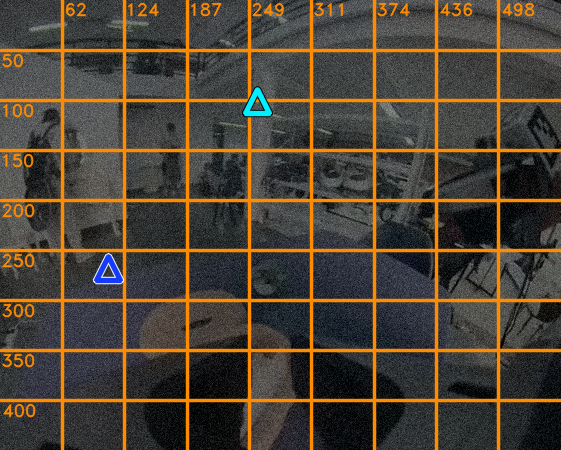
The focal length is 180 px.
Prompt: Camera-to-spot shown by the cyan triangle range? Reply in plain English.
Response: That's 8.0 ft.

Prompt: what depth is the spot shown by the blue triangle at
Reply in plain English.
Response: Looks like 4.6 ft.

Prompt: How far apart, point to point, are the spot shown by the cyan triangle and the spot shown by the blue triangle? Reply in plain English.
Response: About 9.4 ft apart.

